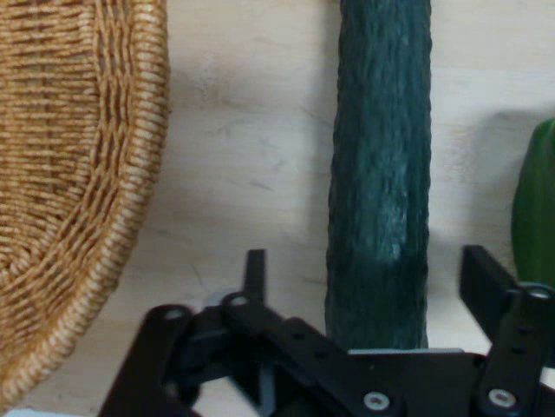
Locate a cucumber and estimate the distance from the camera (millimeters). (Use "None" if it's out of view.)
(380, 130), 193 mm
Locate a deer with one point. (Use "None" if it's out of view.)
None
